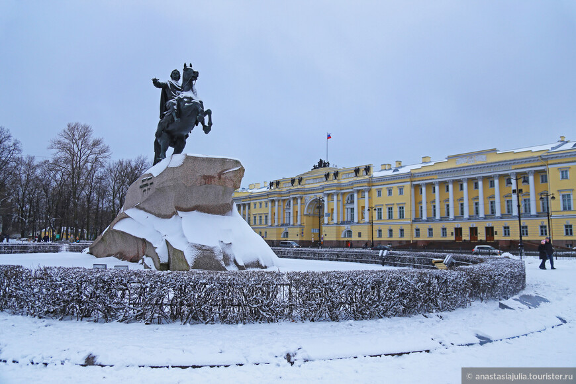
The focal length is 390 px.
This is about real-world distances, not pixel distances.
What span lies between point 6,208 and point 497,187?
2347 inches

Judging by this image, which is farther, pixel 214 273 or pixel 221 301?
pixel 214 273

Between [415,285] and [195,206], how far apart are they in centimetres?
790

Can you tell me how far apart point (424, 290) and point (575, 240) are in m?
47.4

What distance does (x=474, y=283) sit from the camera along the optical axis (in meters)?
8.86

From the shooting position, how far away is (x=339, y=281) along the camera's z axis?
23.9ft

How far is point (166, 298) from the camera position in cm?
680

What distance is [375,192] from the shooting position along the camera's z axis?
67000 mm

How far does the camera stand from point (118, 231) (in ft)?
48.0

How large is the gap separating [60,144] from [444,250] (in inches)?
1600

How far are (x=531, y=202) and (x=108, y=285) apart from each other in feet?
183

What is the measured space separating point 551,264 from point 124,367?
21027mm

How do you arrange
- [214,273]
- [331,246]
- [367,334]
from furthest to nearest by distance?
1. [331,246]
2. [214,273]
3. [367,334]

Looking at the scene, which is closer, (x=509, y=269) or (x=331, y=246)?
(x=509, y=269)

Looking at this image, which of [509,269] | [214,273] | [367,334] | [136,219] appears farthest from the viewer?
[136,219]

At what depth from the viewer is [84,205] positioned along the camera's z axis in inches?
1953

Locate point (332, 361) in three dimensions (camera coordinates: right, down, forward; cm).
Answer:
(59, 225, 514)

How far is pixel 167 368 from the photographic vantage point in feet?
15.8

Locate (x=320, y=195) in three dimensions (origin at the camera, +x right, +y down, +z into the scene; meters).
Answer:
(6.36, 0.71, 74.81)

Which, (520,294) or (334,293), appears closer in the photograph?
(334,293)

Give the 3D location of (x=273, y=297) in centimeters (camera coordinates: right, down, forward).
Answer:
(-26, 190, 693)

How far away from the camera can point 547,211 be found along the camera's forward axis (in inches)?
1876

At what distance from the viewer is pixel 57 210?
49438 millimetres
